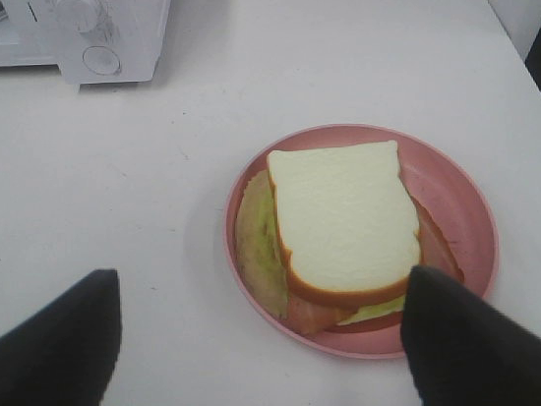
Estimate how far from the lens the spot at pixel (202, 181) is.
It's about 45cm away.
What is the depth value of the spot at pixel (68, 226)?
43cm or so.
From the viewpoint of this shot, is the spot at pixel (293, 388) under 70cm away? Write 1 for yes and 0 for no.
1
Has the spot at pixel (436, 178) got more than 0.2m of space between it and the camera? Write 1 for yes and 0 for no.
1
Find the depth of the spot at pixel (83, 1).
42cm.
